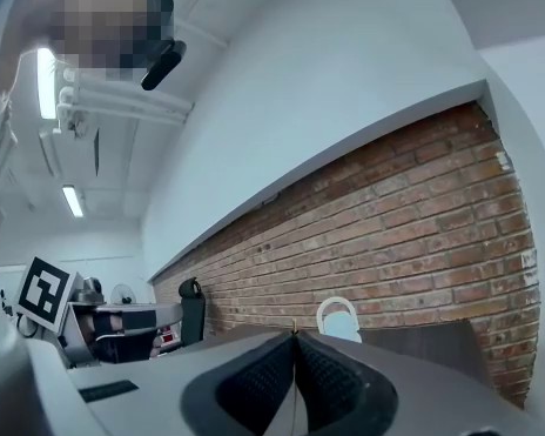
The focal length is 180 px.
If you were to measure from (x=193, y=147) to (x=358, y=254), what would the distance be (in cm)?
155.8

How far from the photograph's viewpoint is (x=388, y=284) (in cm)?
50.2

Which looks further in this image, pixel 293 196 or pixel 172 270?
pixel 172 270

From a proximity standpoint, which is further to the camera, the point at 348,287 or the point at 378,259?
the point at 348,287

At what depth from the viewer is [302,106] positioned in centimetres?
66.5

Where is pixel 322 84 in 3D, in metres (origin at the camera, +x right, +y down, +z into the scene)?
(0.175, -0.529, 0.605)

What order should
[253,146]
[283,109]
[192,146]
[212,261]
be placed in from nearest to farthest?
[283,109], [253,146], [212,261], [192,146]

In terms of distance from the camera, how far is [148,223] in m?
3.13

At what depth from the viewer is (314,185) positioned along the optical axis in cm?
76.4

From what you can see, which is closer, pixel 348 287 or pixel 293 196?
pixel 348 287

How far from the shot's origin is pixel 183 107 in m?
1.69

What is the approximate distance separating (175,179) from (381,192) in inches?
75.44

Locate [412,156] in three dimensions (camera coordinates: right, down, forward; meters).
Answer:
(0.461, -0.224, 0.483)

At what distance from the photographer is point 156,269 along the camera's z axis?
258.6 centimetres

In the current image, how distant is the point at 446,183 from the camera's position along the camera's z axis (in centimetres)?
40.0

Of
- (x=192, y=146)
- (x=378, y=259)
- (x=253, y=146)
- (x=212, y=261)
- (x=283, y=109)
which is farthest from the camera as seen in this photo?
(x=192, y=146)

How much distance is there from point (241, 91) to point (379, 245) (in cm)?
116.6

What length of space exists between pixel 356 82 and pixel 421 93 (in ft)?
0.73

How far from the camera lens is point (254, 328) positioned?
0.92 meters

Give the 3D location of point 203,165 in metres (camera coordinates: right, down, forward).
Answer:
(-0.503, -0.390, 1.284)

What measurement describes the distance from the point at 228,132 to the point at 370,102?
838 mm

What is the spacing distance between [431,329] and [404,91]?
0.74 meters

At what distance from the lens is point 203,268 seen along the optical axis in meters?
1.54
